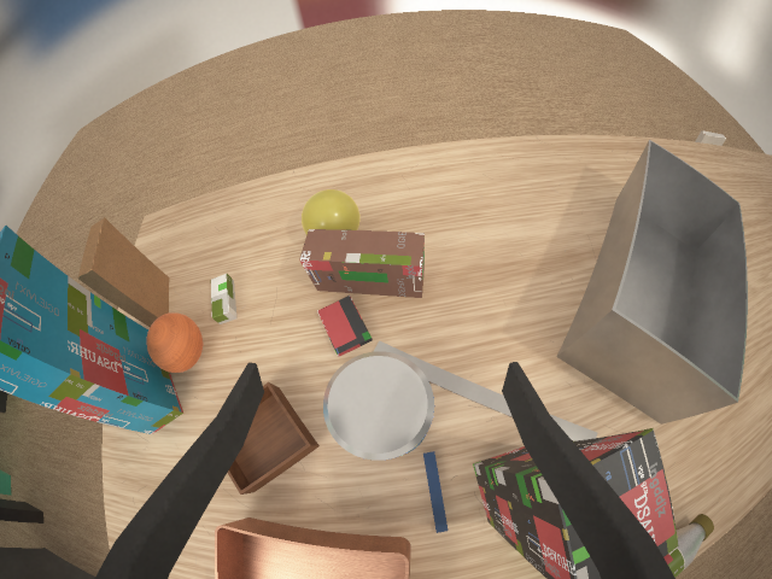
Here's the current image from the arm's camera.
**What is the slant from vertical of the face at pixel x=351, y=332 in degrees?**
90

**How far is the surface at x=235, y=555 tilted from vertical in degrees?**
0

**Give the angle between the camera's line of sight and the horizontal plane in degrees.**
62

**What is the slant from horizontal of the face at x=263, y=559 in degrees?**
0

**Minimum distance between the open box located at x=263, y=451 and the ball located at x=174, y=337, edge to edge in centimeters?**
7.1

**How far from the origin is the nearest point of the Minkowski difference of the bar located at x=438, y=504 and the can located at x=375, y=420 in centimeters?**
0.8

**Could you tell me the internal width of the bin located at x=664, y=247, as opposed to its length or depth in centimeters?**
14.8

